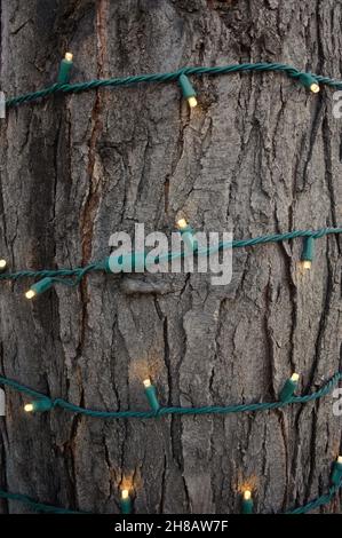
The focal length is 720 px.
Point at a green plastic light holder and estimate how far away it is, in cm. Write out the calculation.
Pixel: (151, 395)
Edge pixels: (146, 379), (156, 412)
Size in the image = √((156 - 146)² + (412 - 379)²) = 34 px
Actual size ≈ 3.8 cm
Distance from the camera = focal length × actual size / size in the image = 720 × 3.8 / 34 = 80.5 cm
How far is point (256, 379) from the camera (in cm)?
81.1
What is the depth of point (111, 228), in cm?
79.6
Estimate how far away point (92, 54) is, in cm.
79.1
